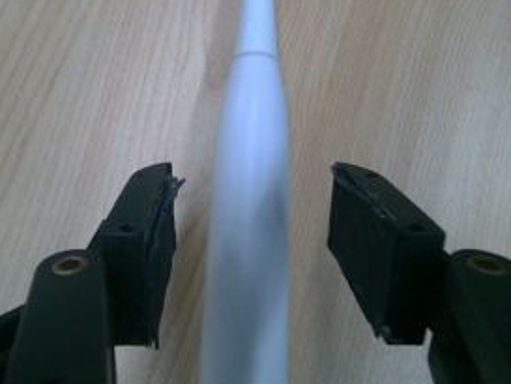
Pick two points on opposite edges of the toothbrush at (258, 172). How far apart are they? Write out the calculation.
Real size ≈ 2.3 cm
Edges: (216, 172), (289, 172)
Size in pixels = 289 - 216 = 73 px
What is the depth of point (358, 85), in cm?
15.2
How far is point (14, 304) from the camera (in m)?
0.132
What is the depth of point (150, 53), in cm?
15.1
